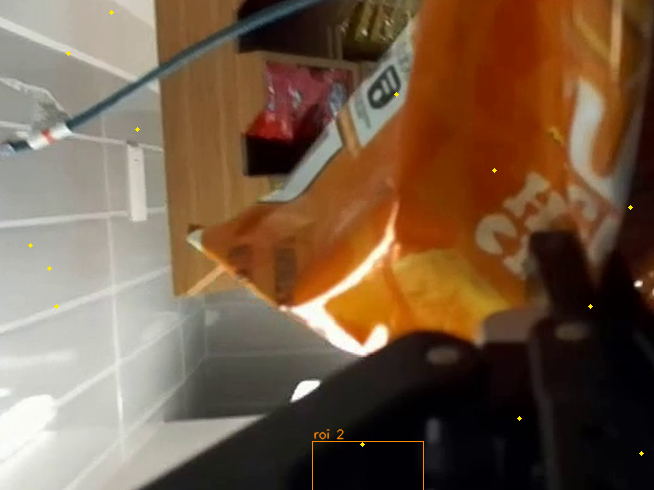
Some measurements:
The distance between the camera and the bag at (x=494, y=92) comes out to 6 in.
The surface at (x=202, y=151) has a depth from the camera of 42 in.
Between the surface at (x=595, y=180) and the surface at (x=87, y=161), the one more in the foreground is the surface at (x=595, y=180).
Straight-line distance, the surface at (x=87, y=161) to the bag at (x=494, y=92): 44 in.
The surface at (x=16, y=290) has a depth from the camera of 39 in.
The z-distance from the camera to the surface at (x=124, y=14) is 53 in.
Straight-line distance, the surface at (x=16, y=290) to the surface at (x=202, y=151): 10 in.
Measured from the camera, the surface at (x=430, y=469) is 5 in away.
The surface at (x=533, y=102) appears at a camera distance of 6 in.
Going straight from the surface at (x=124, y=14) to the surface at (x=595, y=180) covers 51 in.
